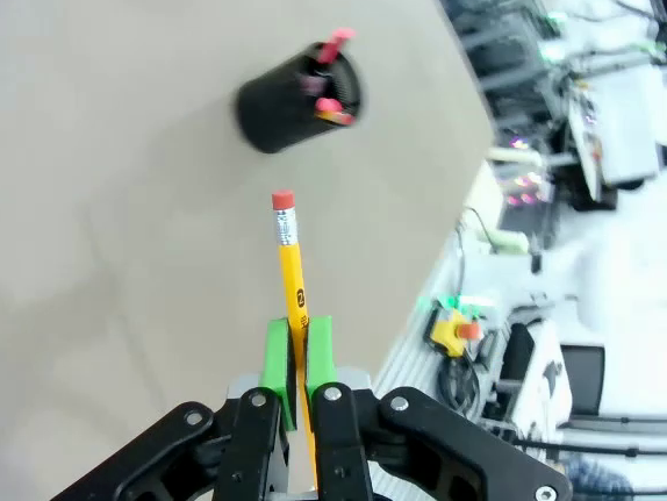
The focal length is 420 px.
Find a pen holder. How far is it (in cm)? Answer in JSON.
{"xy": [298, 97], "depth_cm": 34.5}
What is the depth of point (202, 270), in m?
0.371
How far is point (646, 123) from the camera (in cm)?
180.5
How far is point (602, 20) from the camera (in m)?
2.005
